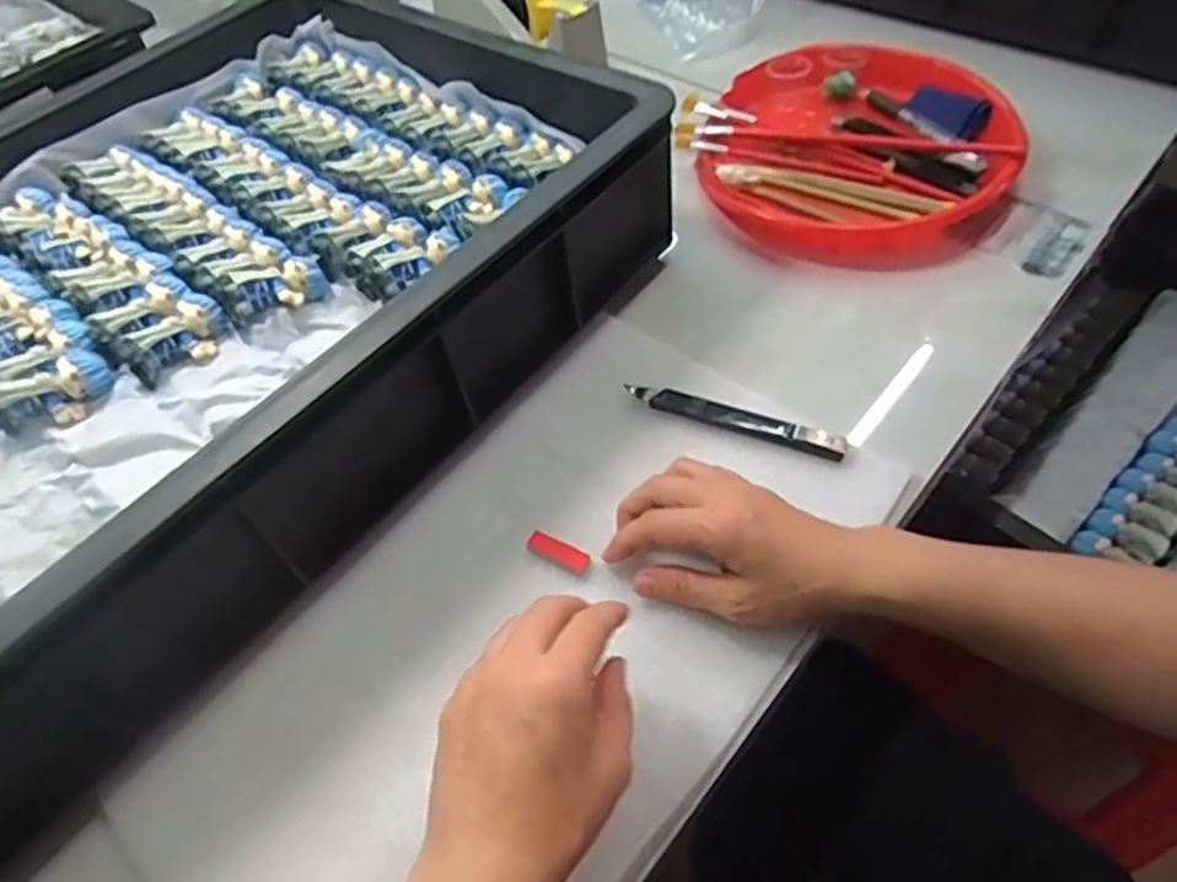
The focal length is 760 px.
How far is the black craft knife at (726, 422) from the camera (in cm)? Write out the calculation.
Opposite edges: (625, 389), (847, 450)
Real size across the line of sight ≈ 14.3 cm
Apparent size = sqrt((847 - 625)^2 + (450 - 389)^2) = 230 px
Depth = focal length * real size / apparent size = 760 * 14.3 / 230 = 47.3 cm
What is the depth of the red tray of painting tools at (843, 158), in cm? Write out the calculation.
Opposite edges: (677, 129), (1018, 179)
Real size across the line of sight ≈ 28.6 cm
Apparent size = sqrt((1018 - 677)^2 + (179 - 129)^2) = 345 px
Depth = focal length * real size / apparent size = 760 * 28.6 / 345 = 63.0 cm
